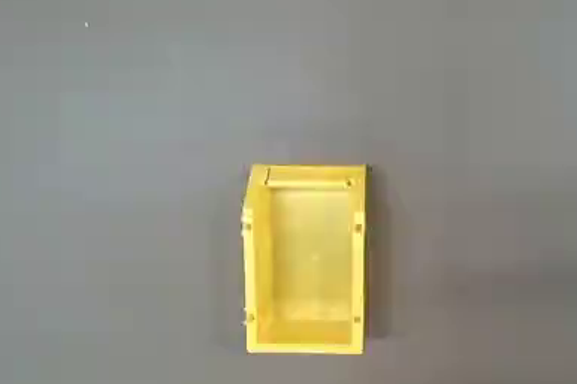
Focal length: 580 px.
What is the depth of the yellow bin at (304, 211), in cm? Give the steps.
True size ≈ 18.3 cm
Opposite edges: (302, 351), (304, 166)
Apparent size = √((304 - 302)² + (351 - 166)²) = 185 px
Depth = focal length · true size / apparent size = 580 · 18.3 / 185 = 57.4 cm
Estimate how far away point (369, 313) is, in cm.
63.8
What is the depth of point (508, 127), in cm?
59.6
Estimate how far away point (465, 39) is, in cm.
58.0
